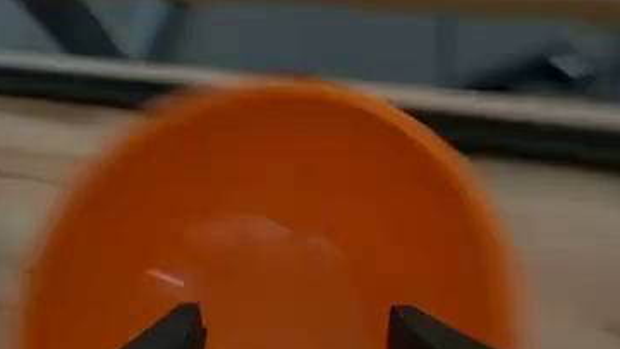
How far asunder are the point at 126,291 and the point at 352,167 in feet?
0.46

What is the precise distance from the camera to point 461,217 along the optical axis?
232 millimetres

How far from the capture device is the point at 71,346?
0.872 ft

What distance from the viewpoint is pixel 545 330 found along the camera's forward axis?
288 mm

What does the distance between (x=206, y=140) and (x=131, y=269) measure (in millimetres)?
83

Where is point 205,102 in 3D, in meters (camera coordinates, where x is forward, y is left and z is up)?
(0.277, 0.053, 0.036)

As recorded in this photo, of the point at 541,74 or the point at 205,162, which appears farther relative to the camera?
the point at 541,74

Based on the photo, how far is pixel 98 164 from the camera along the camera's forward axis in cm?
27.6

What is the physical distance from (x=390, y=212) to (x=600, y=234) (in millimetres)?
117

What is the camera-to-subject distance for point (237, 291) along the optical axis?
1.016ft

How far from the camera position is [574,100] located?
13.09 inches

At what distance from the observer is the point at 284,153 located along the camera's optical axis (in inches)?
11.29

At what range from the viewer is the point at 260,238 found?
12.28 inches

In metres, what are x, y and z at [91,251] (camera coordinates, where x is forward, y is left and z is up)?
(0.281, 0.116, -0.041)

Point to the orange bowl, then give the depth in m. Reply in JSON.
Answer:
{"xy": [265, 260], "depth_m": 0.312}

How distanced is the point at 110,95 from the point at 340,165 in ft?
0.68

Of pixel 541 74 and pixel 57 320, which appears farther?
pixel 541 74

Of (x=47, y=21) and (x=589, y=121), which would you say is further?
(x=47, y=21)
